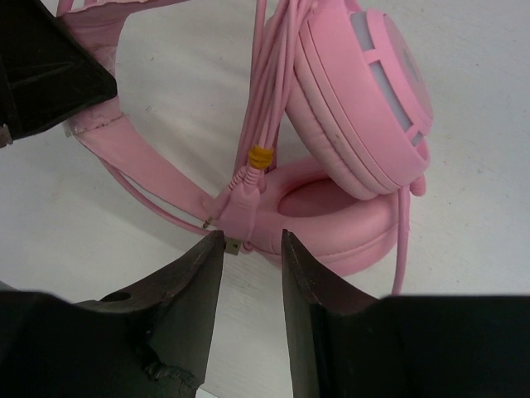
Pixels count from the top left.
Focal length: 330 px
Lateral shift needed to align the end effector with the pink headphones at column 334, row 64 (centimetres)? Tell me briefly.
About 3.3 cm right, I think.
How far in front of the end effector tip, along its axis, is the pink headphones at column 334, row 64 (centimetres)? Tell me briefly.
Around 4.2 cm to go.
